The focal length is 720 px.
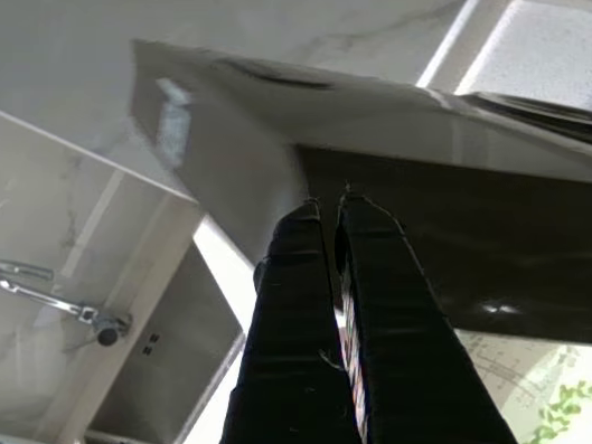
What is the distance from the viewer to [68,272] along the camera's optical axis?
4.490 ft

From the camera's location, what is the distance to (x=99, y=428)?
4.748 ft

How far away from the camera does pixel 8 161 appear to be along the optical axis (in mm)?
1263

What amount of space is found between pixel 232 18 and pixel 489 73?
30.1cm

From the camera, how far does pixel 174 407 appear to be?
1.48m

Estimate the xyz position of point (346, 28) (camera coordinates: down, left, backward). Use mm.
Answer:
(-221, -57, -831)

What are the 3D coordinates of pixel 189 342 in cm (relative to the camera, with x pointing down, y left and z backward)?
(24.9, 21.9, -146.3)

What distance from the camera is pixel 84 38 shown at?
748 millimetres

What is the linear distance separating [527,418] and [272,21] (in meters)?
0.50

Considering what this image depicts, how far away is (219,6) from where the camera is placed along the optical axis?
0.78 meters

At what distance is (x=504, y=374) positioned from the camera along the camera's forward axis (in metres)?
0.53

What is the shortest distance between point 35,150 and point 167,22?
0.60m

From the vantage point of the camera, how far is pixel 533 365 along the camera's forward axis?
1.746ft

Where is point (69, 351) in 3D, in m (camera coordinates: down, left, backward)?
(0.260, 0.453, -1.419)

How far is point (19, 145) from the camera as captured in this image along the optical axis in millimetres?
1257

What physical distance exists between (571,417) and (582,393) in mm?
20
